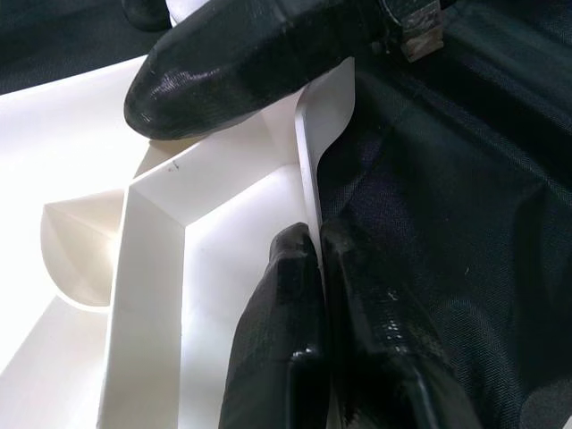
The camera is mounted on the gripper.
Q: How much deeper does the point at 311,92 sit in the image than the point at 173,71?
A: Approx. 2.7 centimetres
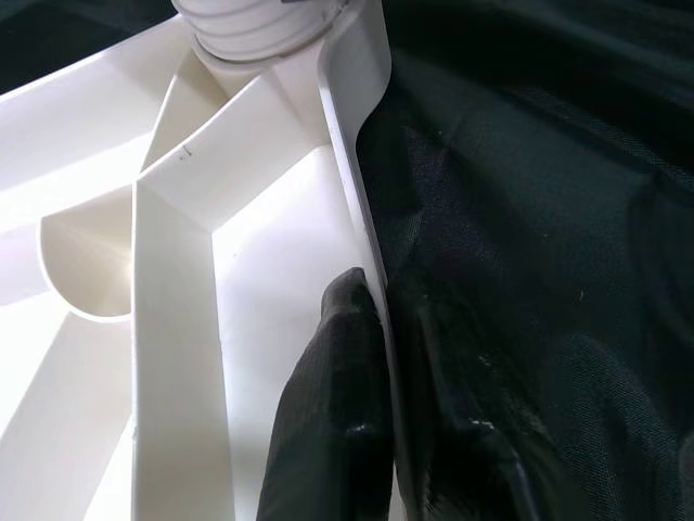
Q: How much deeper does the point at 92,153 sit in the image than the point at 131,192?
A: Approx. 5.4 centimetres
